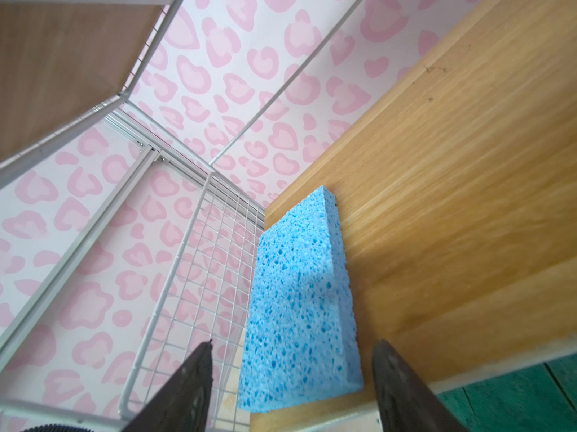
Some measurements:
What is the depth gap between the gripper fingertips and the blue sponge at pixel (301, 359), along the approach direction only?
16 millimeters.
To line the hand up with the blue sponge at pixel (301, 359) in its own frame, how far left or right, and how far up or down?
6 millimeters right; 25 millimeters down.
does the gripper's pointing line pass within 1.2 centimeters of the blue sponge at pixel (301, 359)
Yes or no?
No
